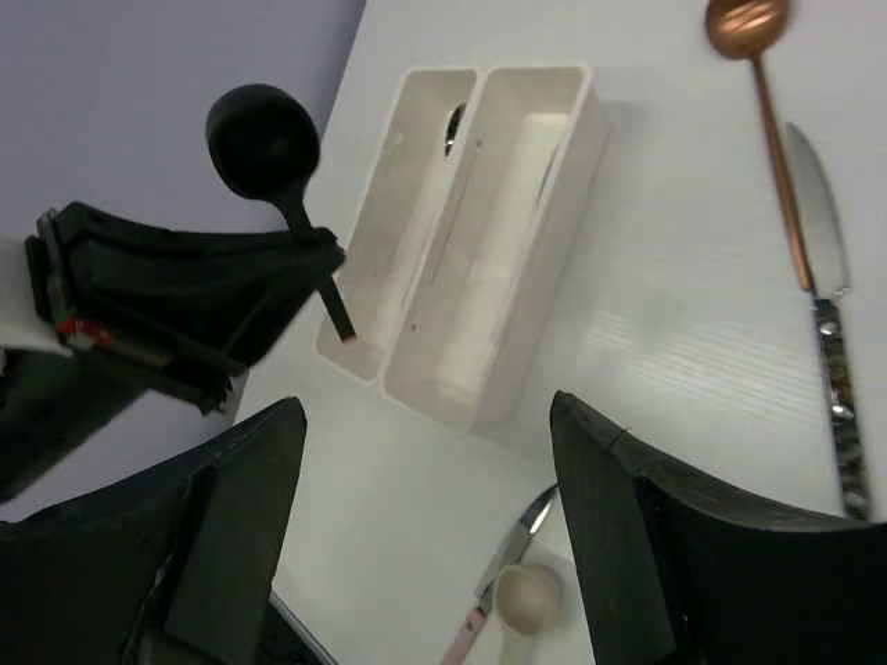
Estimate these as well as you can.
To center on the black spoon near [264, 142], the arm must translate left.
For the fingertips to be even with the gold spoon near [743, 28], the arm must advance 11.4 in.
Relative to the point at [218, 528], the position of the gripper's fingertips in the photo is higher.
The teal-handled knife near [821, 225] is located 11.3 in from the end effector's fingertips.
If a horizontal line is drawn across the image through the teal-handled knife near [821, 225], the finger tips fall below it.
